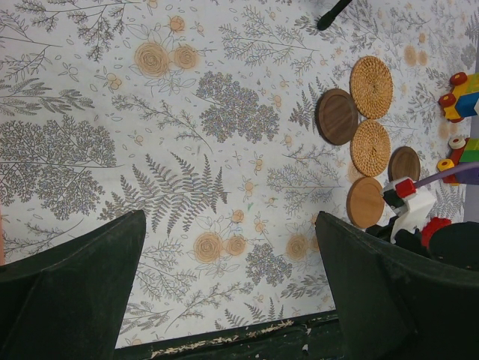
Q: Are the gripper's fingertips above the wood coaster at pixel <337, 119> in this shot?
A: no
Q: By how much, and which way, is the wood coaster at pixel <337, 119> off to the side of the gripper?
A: right 16.5 cm
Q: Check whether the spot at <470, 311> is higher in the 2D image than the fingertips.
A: no
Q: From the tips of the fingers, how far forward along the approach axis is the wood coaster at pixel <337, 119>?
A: 29.6 cm
